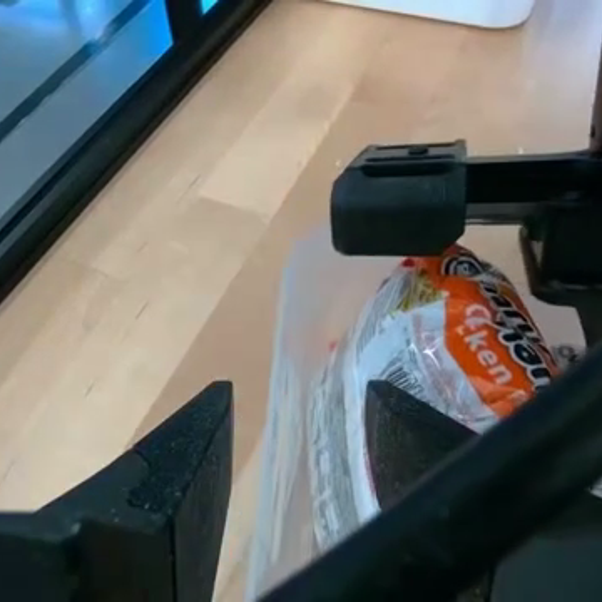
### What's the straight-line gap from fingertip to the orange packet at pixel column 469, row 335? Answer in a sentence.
That's about 5.1 centimetres.

